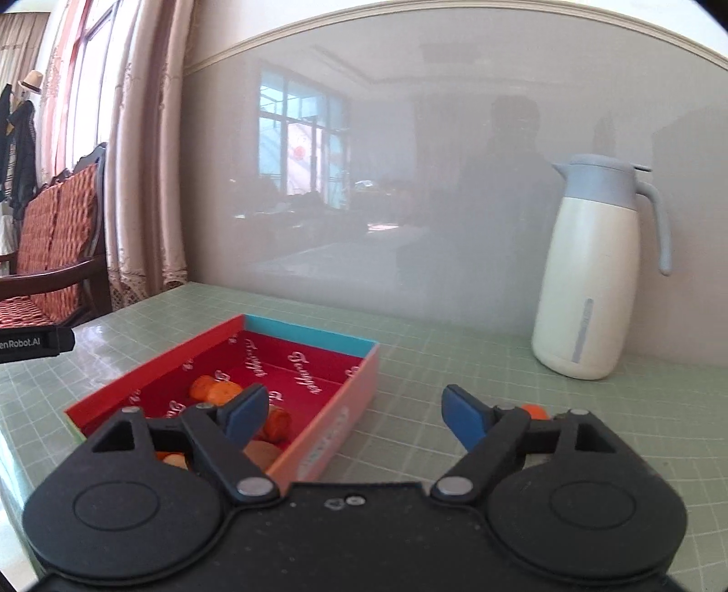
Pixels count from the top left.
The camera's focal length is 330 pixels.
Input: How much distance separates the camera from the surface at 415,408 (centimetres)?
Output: 31.4 centimetres.
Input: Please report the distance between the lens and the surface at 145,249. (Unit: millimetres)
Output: 668 millimetres.
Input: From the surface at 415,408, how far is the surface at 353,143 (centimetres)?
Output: 42.5 centimetres.
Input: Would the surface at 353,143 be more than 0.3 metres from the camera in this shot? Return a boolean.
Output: True
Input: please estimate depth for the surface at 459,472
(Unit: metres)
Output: 0.060 metres.
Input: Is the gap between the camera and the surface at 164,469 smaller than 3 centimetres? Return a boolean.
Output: False
